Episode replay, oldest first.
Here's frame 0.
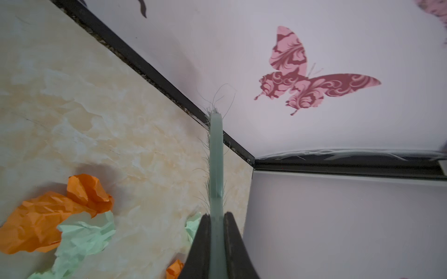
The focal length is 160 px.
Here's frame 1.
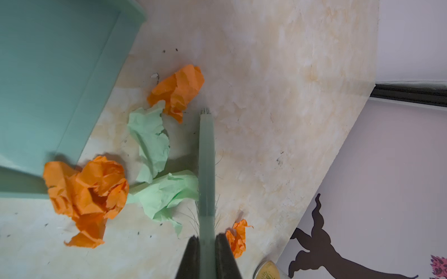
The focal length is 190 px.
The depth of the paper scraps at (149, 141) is 0.171 m.
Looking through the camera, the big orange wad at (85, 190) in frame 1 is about 0.138 m away.
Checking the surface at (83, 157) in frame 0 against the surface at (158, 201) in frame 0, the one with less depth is the surface at (83, 157) in frame 0.
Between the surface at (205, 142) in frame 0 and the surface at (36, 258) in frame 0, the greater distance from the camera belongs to the surface at (205, 142) in frame 0.
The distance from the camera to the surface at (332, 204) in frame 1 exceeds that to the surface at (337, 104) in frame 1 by 0.122 m.
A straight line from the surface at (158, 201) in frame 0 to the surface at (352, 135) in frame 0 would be 0.427 m long.
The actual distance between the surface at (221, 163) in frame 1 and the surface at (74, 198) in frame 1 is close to 0.162 m.
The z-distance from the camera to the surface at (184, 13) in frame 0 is 0.222 m.
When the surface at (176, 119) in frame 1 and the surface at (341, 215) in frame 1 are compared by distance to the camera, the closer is the surface at (176, 119) in frame 1.
